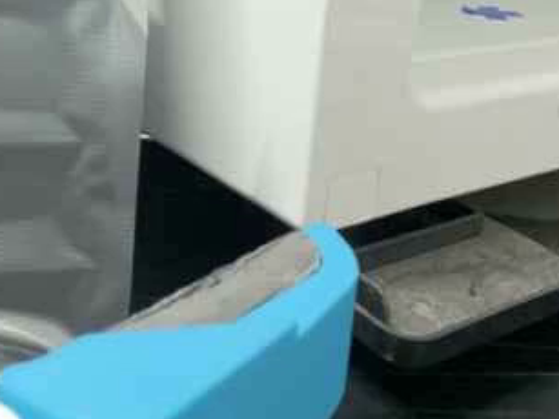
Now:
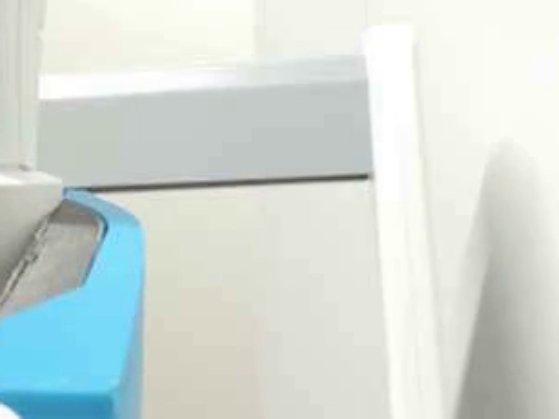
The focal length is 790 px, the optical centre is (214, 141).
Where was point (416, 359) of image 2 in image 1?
out of view
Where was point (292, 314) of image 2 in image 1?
out of view
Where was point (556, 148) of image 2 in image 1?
out of view
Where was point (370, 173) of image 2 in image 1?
out of view
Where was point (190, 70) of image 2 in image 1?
out of view
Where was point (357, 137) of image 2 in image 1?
out of view
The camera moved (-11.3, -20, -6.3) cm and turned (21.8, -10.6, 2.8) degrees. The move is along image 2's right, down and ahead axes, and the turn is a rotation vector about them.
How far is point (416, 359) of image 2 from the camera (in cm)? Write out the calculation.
Same point in image 1: out of view, so can't triangulate
Depth ~ 28.5 cm
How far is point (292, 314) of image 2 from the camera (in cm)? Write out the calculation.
Same point in image 1: out of view, so can't triangulate
Depth ~ 52.1 cm
